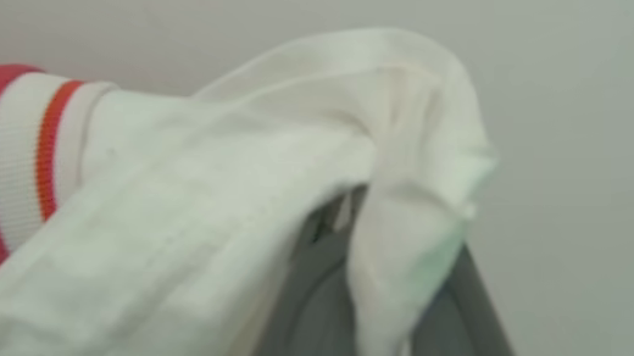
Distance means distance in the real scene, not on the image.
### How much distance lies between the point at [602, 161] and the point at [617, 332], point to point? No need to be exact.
5 inches

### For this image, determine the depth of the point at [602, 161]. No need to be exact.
14 inches

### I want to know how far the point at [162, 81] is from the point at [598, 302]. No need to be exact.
12 inches

